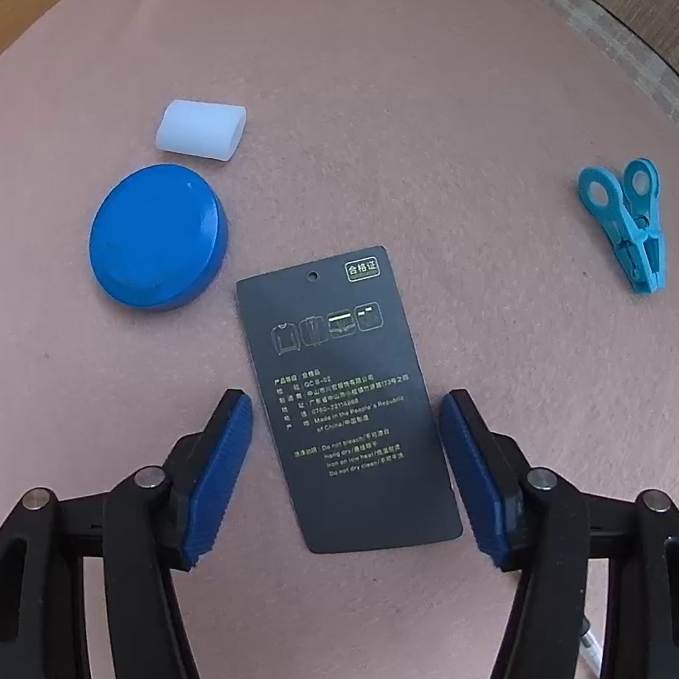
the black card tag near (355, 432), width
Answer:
Approx. 4.9 centimeters.
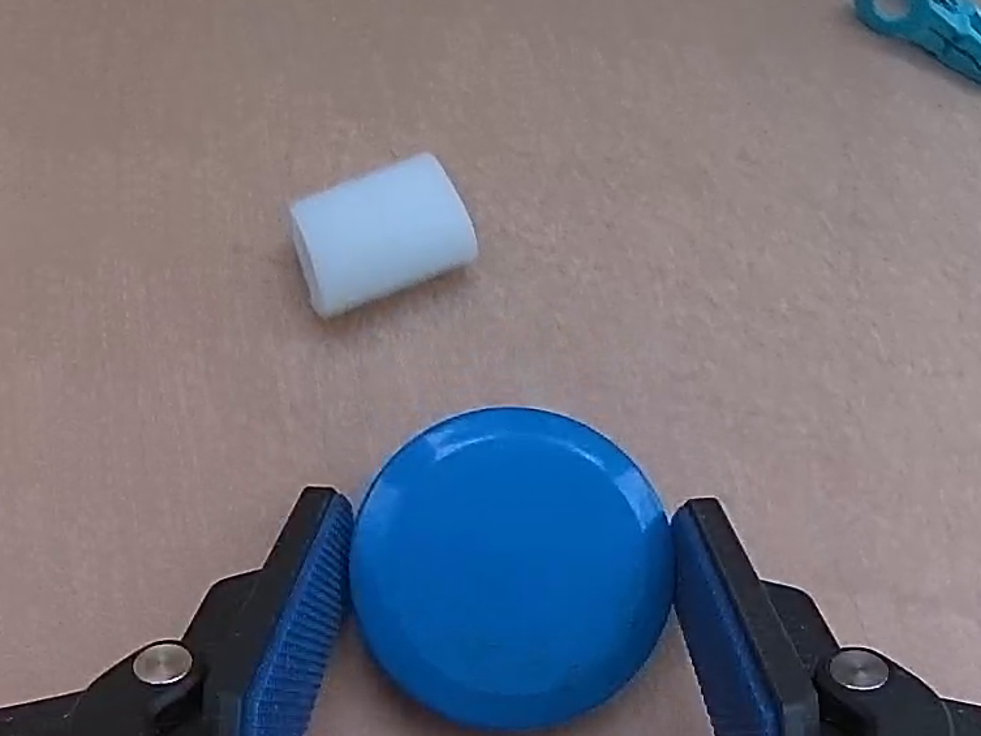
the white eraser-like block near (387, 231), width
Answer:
Approx. 2.1 centimeters.
